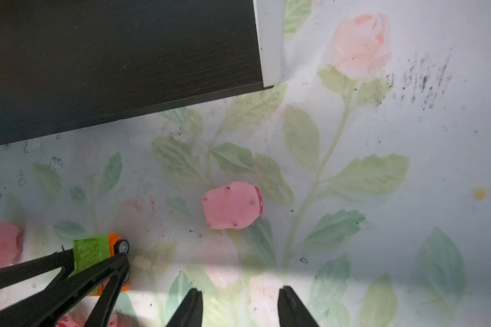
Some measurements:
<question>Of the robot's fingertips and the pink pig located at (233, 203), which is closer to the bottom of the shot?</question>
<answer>The robot's fingertips.</answer>
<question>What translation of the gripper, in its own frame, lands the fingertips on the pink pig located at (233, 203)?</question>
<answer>0.1 in to the left, 0.6 in up and 2.0 in forward.</answer>
